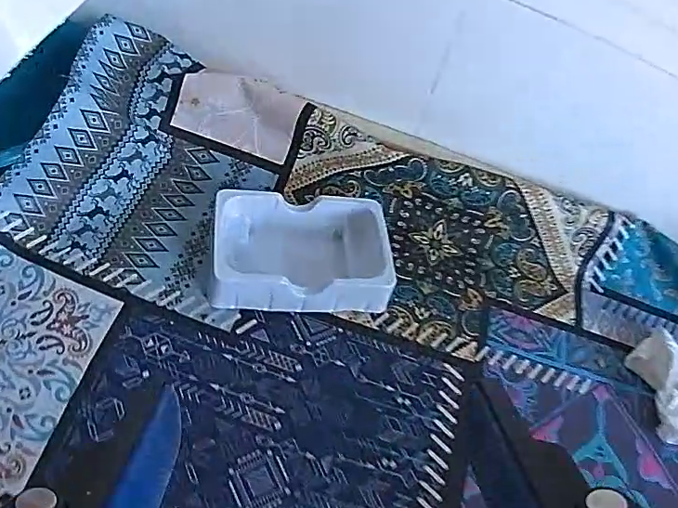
Operator: Camera-to-white plastic packaging tray range? If it isn't there, say null.
Robot: 36.5 centimetres
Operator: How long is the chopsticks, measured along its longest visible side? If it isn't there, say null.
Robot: null
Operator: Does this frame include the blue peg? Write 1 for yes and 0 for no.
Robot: 0
Operator: Where in the image can you see a patterned patchwork cloth? If it isn't there, say null.
Robot: <285, 485>
